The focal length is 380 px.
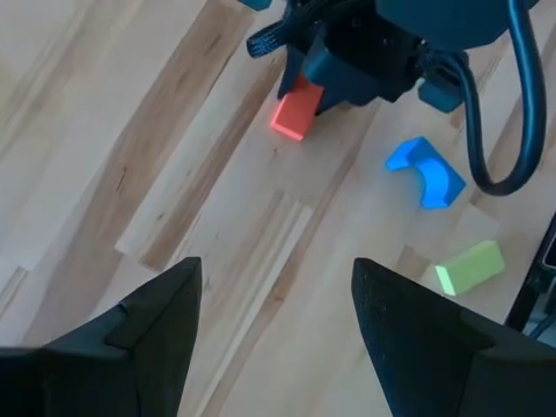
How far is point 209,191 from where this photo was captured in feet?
1.019

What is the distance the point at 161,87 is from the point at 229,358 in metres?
0.233

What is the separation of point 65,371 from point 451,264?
1.204 feet

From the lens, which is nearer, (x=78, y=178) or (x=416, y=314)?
(x=416, y=314)

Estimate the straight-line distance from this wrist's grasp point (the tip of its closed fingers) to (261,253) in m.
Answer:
0.211

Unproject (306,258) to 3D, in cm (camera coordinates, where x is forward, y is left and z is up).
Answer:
(33.0, -2.4, -4.4)

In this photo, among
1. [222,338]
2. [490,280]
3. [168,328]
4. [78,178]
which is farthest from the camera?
[490,280]

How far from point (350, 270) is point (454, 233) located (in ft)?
0.368

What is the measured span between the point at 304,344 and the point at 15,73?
1.056 ft

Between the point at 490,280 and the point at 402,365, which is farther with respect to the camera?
the point at 490,280

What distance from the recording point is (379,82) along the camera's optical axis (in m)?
0.241

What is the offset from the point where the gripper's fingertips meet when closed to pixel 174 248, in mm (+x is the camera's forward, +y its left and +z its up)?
(191, 87, -13)

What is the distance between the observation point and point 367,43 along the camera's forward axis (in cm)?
23.8

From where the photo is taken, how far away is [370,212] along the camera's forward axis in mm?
347

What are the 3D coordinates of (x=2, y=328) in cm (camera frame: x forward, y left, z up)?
(26.5, 20.8, -9.1)

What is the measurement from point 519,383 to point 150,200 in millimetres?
281

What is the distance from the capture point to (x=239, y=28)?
32.5 centimetres

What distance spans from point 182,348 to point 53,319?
249 mm

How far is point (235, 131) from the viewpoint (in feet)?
1.047

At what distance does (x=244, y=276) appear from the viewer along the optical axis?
31.5 centimetres

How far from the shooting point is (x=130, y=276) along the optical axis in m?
0.291

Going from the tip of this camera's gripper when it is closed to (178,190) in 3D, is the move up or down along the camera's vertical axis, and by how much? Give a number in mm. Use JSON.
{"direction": "up", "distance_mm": 35}

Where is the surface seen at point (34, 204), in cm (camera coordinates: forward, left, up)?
(27.5, 18.8, 0.3)

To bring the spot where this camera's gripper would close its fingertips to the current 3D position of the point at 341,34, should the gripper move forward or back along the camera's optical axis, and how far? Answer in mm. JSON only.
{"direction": "forward", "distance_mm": 123}

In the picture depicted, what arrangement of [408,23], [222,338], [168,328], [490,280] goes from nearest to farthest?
1. [168,328]
2. [408,23]
3. [222,338]
4. [490,280]

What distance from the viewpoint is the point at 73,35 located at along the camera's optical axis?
0.947 ft

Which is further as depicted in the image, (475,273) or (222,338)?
(475,273)
